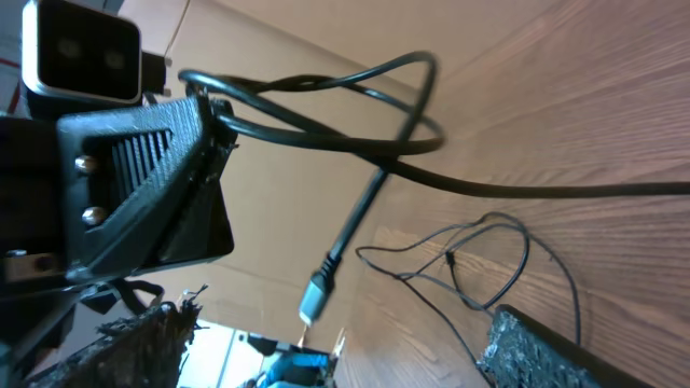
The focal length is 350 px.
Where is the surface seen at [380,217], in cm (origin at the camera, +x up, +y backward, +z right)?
(-6.9, -97.6, 10.4)

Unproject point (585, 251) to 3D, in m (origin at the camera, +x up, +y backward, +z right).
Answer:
(-0.058, -0.338, 0.237)

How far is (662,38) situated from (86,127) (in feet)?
1.52

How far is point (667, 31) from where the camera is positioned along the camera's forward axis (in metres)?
0.33

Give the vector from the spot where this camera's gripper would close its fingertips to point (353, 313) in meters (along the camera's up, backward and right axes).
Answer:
(-0.290, -0.847, 0.029)

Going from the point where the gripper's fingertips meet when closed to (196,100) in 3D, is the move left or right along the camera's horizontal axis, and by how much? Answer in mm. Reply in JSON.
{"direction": "left", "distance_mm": 45}

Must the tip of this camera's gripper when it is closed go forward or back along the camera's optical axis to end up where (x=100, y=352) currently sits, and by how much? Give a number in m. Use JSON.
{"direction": "back", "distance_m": 0.031}

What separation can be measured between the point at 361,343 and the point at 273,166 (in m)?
0.50

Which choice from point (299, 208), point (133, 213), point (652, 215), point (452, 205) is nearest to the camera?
point (133, 213)

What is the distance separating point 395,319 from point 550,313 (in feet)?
1.22

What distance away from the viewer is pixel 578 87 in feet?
1.35

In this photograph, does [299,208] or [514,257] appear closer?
[514,257]

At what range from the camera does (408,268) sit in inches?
27.63

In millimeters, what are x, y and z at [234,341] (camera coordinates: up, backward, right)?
(-1564, -3661, -1134)

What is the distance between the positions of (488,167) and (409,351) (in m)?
0.34

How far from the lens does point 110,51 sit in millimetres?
166

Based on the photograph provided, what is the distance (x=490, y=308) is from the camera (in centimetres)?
44.2

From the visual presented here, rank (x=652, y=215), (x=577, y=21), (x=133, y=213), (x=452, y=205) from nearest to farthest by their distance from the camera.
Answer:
(x=133, y=213) < (x=652, y=215) < (x=577, y=21) < (x=452, y=205)

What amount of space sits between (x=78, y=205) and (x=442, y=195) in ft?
1.98

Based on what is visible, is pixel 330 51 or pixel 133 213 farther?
pixel 330 51

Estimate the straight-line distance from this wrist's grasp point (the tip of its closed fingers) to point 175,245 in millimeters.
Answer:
82

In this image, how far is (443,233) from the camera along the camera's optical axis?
0.61 metres

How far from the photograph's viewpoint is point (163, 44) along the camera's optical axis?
2.946 ft

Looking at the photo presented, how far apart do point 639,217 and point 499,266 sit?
0.17m

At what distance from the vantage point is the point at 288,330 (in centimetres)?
93.3

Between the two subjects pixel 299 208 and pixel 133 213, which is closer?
pixel 133 213

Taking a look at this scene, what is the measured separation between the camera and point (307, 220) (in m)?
0.95
